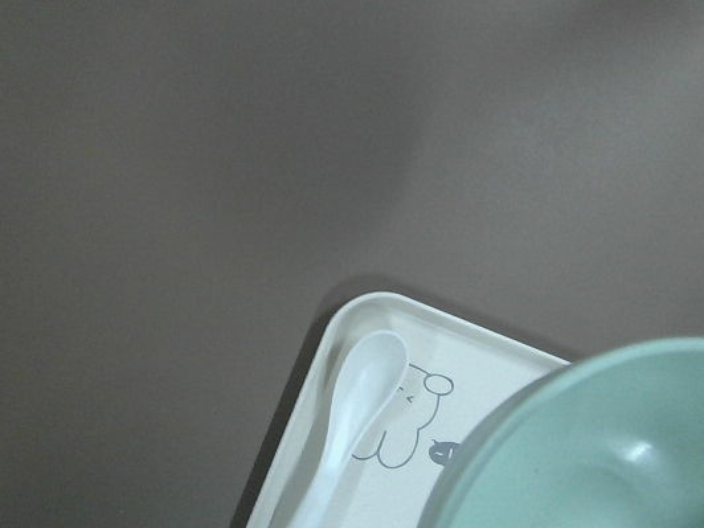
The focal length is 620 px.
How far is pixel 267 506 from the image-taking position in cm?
34.8

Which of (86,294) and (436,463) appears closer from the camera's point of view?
(86,294)

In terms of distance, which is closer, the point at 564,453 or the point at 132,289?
the point at 564,453

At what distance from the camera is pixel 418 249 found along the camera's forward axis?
0.368 meters

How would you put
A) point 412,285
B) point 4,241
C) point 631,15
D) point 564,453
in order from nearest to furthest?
point 564,453 → point 4,241 → point 412,285 → point 631,15

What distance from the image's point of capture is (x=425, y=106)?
0.367 m

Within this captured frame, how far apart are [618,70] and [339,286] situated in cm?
22.8

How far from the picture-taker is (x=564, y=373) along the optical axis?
0.581ft

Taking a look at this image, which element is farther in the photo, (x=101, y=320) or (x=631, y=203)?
(x=631, y=203)

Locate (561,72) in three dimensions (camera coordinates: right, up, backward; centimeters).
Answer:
(13.1, 12.0, -38.6)

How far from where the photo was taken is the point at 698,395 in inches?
7.12

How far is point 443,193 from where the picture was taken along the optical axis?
371mm

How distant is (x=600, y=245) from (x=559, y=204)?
0.129 feet

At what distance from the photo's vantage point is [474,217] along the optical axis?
375 millimetres

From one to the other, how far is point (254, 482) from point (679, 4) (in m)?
0.405

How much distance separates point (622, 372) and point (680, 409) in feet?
0.072

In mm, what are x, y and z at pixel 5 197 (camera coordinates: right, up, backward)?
(-177, 34, -318)

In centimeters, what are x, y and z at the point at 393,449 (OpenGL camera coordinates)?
(2.5, -11.1, -36.4)

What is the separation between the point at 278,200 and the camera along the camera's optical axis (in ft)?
1.144

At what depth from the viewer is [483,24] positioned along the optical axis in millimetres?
374

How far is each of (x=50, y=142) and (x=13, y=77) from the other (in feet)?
0.120

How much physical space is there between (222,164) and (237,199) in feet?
0.066

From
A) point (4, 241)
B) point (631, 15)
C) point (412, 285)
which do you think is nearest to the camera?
point (4, 241)
